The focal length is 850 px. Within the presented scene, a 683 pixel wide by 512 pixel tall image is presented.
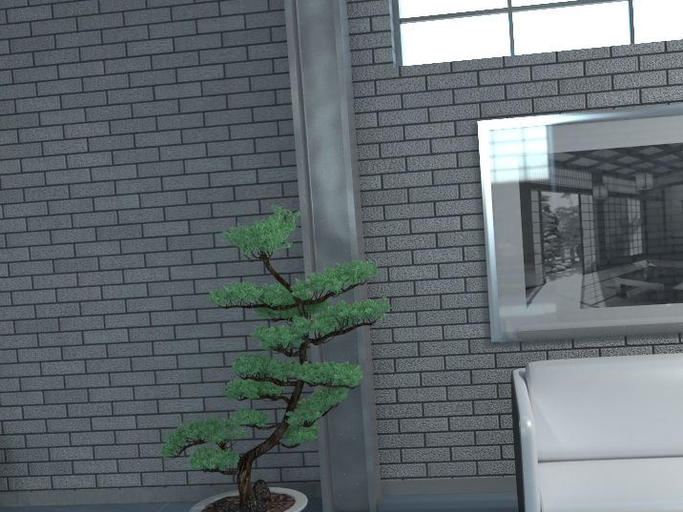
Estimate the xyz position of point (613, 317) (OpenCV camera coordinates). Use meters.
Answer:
(1.23, 0.28, 3.76)

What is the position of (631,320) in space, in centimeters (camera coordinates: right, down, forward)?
(130, 29, 375)

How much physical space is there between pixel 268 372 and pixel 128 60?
6.41 ft

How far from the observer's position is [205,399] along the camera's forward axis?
4.12 metres

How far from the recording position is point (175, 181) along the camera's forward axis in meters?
4.11

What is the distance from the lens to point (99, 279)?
4.19m

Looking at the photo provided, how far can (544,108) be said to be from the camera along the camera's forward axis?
3.80 meters

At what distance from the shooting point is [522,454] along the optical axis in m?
2.50

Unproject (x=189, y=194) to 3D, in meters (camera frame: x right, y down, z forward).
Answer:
(-0.73, -0.29, 4.10)

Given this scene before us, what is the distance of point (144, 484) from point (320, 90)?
2.11 metres

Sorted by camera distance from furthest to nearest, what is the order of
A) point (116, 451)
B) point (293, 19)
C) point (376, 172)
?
1. point (116, 451)
2. point (376, 172)
3. point (293, 19)

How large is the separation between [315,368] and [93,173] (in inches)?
74.3

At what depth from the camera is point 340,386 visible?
284cm

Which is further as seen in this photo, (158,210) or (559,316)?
(158,210)

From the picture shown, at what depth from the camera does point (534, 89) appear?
12.5 feet

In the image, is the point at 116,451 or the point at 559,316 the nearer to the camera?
the point at 559,316

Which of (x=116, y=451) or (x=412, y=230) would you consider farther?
(x=116, y=451)

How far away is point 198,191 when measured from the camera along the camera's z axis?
4.09 metres

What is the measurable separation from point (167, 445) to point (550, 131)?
6.97ft

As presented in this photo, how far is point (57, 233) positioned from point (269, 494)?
1816 mm

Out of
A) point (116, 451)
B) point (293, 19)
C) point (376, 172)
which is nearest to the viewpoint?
point (293, 19)

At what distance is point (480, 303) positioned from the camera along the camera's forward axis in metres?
3.88

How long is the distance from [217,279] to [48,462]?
129 centimetres
